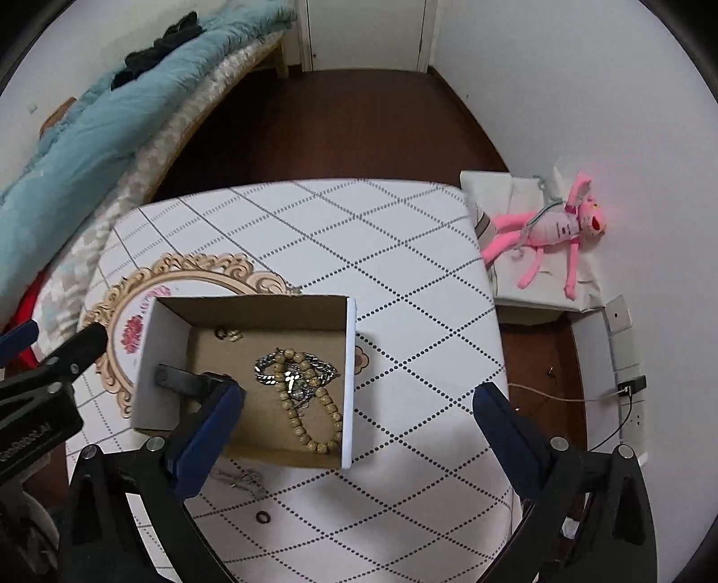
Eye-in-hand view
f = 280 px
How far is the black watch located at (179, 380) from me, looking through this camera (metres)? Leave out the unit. 0.186
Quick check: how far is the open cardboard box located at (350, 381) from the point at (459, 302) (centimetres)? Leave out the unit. 15.7
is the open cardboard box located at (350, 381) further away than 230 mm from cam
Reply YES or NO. NO
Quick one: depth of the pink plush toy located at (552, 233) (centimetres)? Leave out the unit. 55.5
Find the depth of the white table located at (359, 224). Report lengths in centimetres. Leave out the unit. 31.2
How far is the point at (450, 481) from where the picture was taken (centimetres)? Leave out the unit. 20.2
